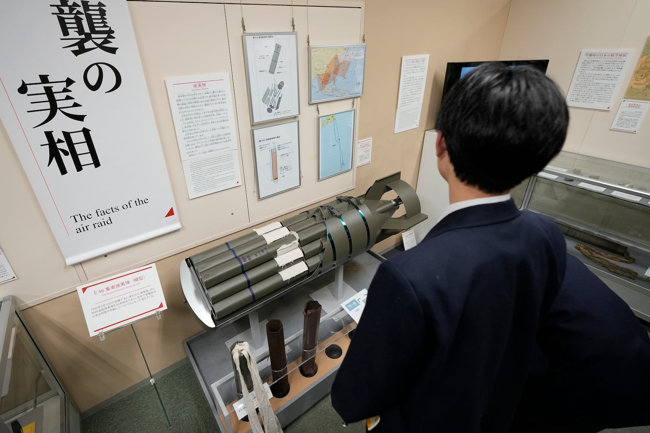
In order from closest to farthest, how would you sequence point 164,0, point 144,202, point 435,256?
point 435,256
point 164,0
point 144,202

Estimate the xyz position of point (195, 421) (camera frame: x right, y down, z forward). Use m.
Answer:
(-0.66, 1.05, 1.67)

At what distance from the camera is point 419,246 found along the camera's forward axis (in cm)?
65

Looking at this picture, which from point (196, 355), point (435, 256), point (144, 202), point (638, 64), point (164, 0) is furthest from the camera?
point (638, 64)

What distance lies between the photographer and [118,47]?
117 cm

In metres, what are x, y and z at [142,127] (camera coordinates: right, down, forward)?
(-0.73, -0.36, 1.31)

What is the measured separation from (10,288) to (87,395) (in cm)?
74

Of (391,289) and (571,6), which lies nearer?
(391,289)

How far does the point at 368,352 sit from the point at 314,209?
42.1 inches

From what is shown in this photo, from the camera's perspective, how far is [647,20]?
2.02m

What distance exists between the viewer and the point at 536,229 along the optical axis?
66 cm

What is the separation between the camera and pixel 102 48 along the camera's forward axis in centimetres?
115

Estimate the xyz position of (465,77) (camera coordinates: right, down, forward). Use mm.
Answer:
(252, -249, 585)

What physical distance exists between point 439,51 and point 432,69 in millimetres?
118

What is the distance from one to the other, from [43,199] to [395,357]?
134cm

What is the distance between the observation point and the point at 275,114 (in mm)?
1629

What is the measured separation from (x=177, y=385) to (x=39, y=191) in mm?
1250

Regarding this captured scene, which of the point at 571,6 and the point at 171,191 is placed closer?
the point at 171,191

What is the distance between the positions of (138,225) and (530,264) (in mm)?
1476

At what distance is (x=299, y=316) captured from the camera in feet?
6.06

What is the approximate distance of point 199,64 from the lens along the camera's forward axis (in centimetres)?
135

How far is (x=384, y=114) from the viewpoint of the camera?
7.16ft

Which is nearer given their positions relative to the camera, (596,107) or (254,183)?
(254,183)
